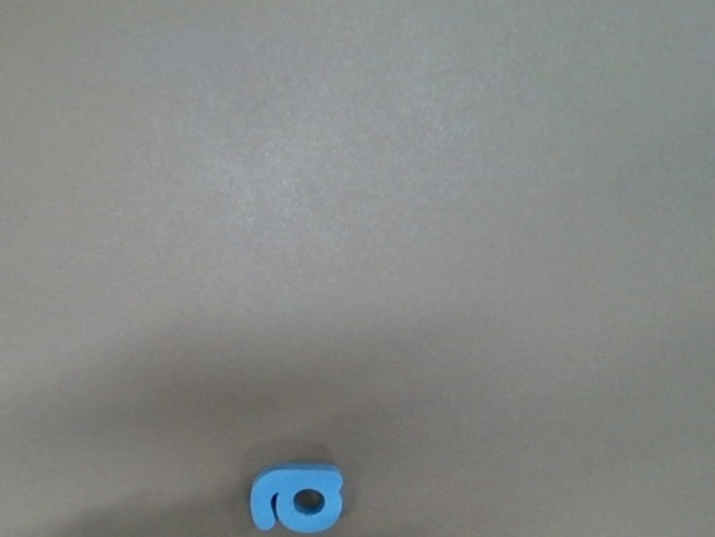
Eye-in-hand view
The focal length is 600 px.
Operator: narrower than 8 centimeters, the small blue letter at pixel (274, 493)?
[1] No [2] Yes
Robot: [2] Yes
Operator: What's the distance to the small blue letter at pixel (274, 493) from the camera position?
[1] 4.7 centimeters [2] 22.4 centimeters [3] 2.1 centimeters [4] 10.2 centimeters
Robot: [2] 22.4 centimeters
